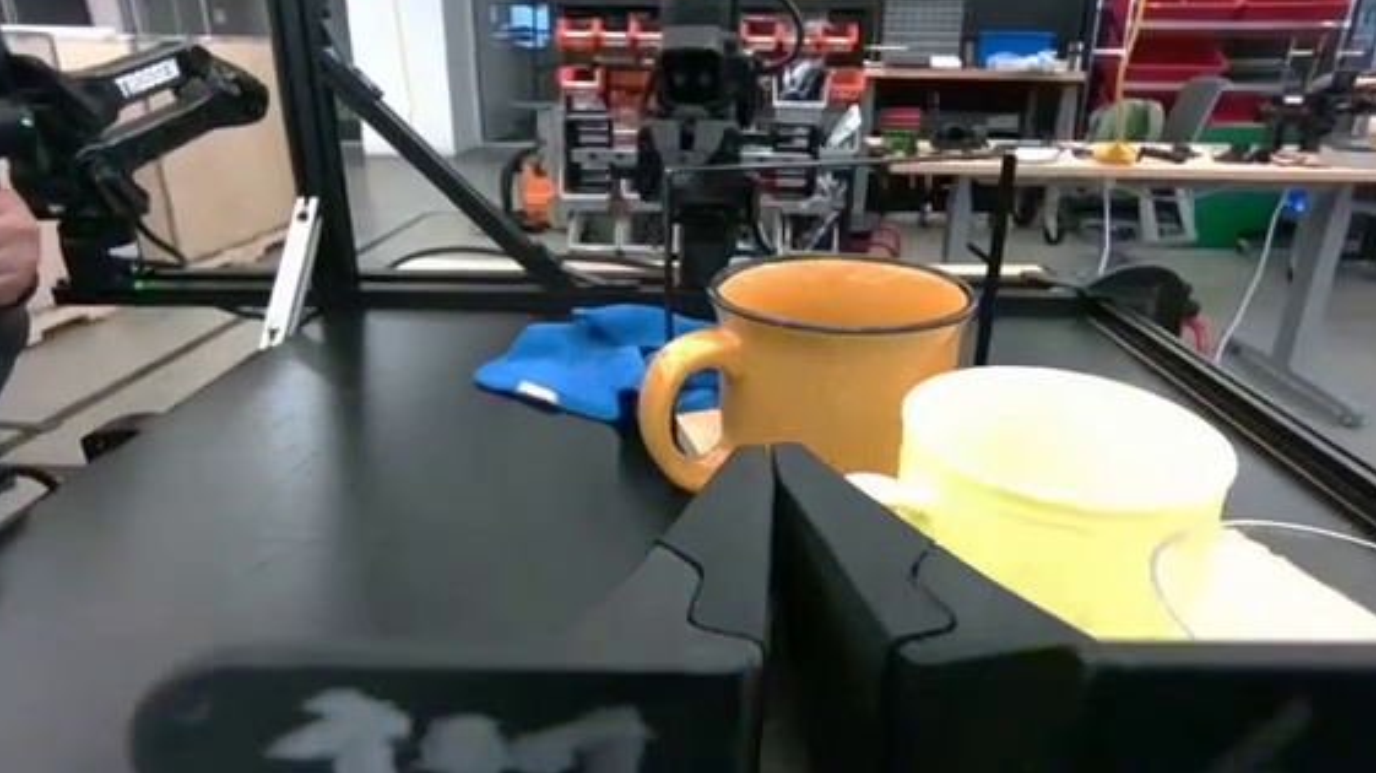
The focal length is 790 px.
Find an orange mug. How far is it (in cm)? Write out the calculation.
Location: (813, 393)
Edge pixels: (645, 380), (958, 356)
Span in pixels = √((958 − 645)² + (380 − 356)²) = 314 px
True span ≈ 12.2 cm
Distance = focal length × true span / span in pixels = 790 × 12.2 / 314 = 30.7 cm
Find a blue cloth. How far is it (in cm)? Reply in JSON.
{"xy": [572, 364], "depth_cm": 59.4}
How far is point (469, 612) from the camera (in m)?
0.35
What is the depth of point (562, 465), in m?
0.47
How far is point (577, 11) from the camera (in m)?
2.20
